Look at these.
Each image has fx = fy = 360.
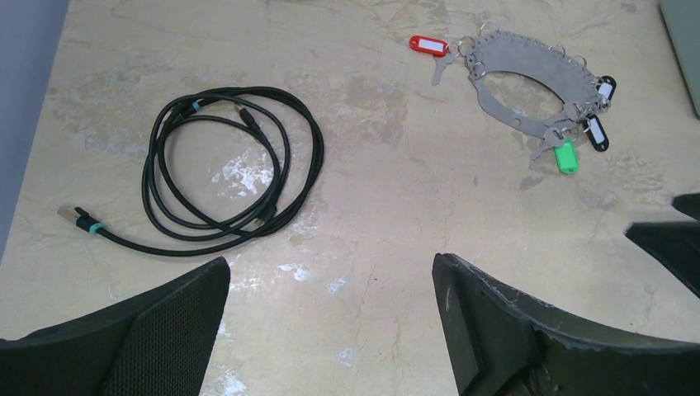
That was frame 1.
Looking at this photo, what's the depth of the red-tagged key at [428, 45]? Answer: 42.9 cm
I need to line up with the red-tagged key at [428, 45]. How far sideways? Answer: right by 9.7 cm
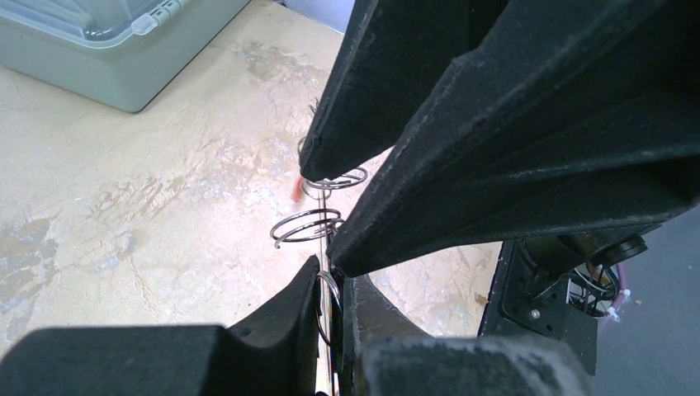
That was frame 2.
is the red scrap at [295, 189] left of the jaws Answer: yes
